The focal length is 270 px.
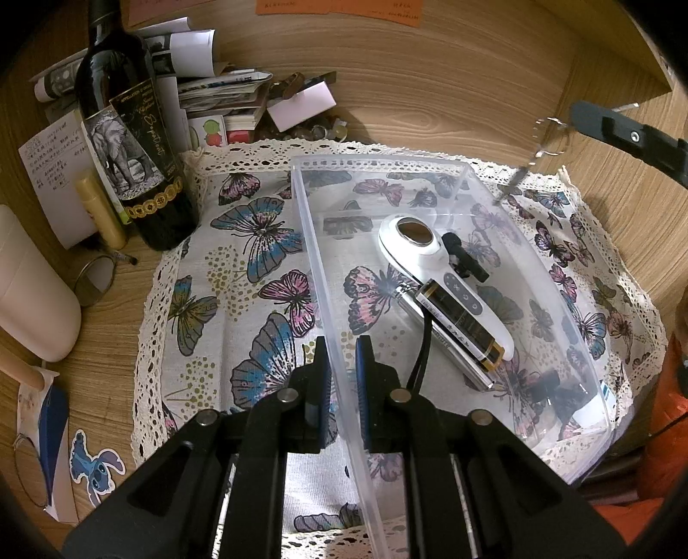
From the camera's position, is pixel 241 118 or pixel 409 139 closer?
pixel 241 118

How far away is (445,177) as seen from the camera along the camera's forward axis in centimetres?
21.5

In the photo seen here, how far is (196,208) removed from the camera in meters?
0.238

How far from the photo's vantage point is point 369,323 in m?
0.191

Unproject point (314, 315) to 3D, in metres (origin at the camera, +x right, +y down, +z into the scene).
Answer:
(-0.021, 0.027, 0.189)

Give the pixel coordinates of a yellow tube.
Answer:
(100, 211)

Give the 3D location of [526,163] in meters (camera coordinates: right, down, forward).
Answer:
(0.378, -0.237, 0.410)

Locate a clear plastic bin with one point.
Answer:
[434, 168]

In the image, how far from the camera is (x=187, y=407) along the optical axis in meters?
0.138

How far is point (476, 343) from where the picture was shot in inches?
6.37

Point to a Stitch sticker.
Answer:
[97,466]

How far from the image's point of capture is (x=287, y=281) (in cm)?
20.3

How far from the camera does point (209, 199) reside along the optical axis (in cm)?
25.0

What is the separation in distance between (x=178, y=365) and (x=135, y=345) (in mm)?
57

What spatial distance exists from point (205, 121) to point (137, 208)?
10.5 centimetres

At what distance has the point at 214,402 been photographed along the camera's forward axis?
143mm

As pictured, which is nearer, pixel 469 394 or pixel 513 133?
pixel 469 394

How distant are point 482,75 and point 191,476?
0.495m

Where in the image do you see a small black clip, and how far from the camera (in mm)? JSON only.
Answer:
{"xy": [466, 257], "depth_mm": 219}

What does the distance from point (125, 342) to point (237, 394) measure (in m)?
0.121

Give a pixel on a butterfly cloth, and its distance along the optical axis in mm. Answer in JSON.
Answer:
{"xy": [241, 275], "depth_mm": 204}

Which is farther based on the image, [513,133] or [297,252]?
[513,133]

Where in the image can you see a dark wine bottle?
[128,142]
